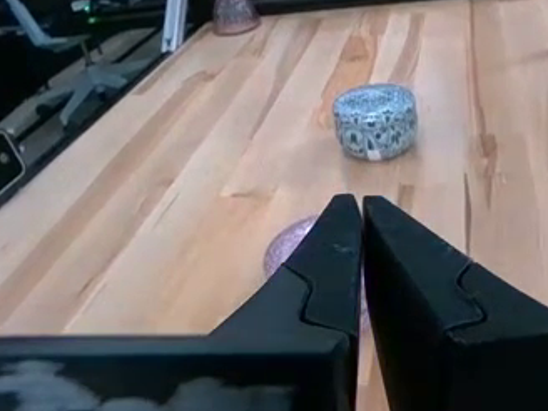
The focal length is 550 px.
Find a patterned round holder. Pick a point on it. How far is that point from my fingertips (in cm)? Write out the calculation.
Where the fingertips would meet: pixel (371, 225), depth ~ 10.9 cm
Patterned round holder: pixel (375, 109), depth ~ 38.6 cm
Forward = object depth - fingertip depth = 38.6 - 10.9 = 27.7 cm
Right of the fingertips ~ 2.9 cm
Down from the fingertips ~ -3.5 cm
Straight-line distance = sqrt(forward**2 + right**2 + down**2) = sqrt(27.7**2 + 2.9**2 + (-3.5)**2) = 28.1 cm
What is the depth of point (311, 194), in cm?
38.0
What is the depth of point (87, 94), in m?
2.571
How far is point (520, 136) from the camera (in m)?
0.399
